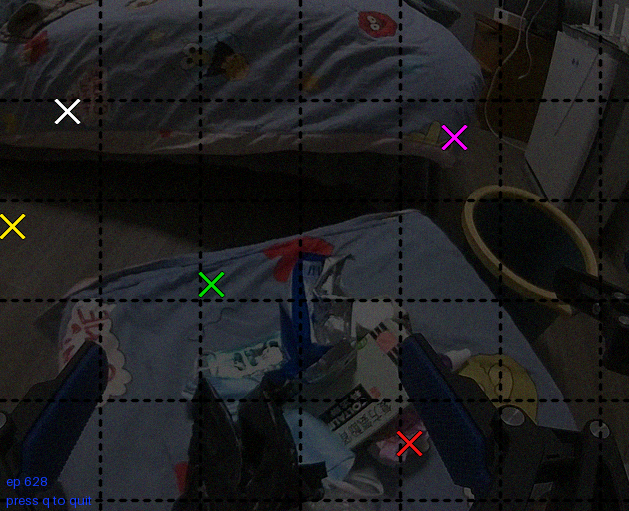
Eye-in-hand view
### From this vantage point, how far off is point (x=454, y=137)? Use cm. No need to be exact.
51

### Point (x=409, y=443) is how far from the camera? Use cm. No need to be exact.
26

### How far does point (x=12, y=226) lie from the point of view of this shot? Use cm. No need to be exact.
77

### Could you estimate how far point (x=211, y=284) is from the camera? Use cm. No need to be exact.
41

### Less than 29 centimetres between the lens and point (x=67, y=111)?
no

